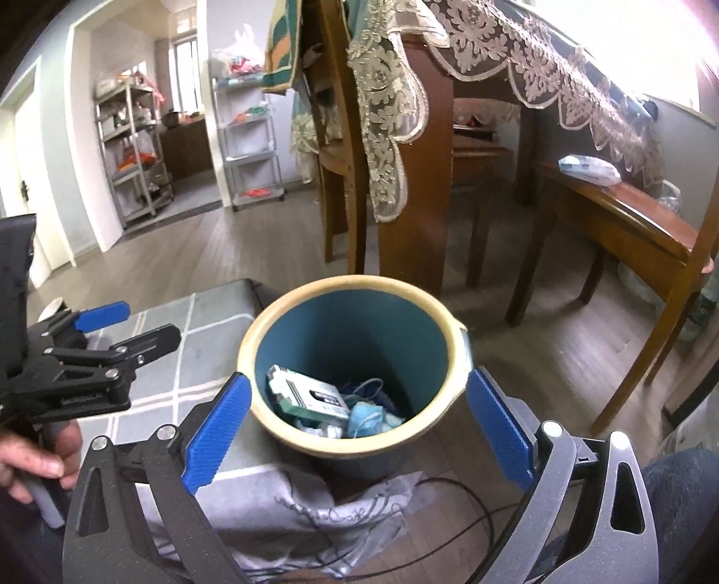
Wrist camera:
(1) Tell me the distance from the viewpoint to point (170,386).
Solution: roughly 0.298 m
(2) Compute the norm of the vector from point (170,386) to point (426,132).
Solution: roughly 0.500 m
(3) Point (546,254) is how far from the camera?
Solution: roughly 0.517 m
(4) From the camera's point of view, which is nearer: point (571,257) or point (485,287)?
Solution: point (485,287)
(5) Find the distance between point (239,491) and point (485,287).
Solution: roughly 0.813 m
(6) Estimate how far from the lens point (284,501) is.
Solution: roughly 0.197 m
